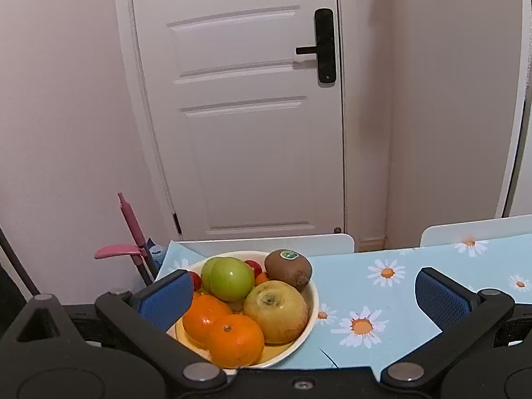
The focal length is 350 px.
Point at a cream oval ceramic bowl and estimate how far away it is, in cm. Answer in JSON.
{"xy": [304, 329], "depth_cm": 36.7}
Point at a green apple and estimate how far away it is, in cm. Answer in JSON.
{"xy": [230, 278], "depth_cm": 37.5}
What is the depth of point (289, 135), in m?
1.356
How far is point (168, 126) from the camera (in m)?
1.320
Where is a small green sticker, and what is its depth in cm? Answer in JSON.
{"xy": [289, 254], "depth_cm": 42.0}
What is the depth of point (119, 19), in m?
1.077
